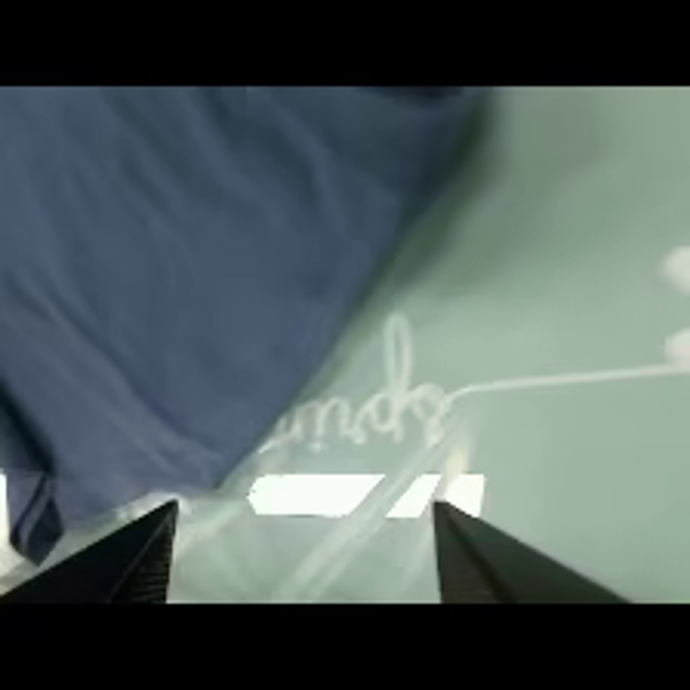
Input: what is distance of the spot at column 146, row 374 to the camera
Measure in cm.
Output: 30.1 centimetres
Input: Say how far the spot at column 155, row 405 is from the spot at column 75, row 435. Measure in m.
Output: 0.072 metres
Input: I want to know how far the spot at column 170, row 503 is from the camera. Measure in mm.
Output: 195 millimetres
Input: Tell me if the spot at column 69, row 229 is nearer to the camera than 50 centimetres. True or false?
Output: true
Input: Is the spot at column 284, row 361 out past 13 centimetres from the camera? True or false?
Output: true
